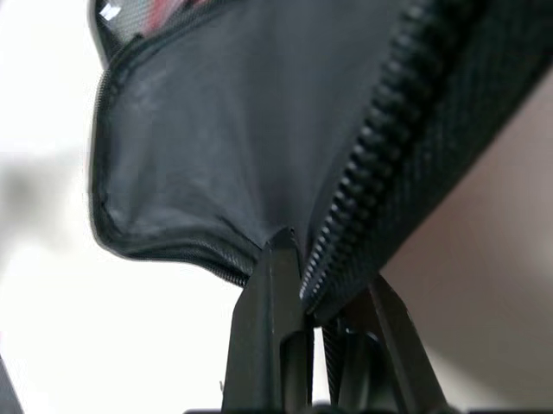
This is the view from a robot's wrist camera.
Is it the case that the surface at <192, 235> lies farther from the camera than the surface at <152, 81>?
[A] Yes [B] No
B

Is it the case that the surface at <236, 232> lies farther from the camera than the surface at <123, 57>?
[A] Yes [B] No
B

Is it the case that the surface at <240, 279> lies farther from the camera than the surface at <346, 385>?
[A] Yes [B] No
A

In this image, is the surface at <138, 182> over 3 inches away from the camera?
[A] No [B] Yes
B

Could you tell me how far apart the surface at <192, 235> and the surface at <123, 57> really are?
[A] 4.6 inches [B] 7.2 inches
A

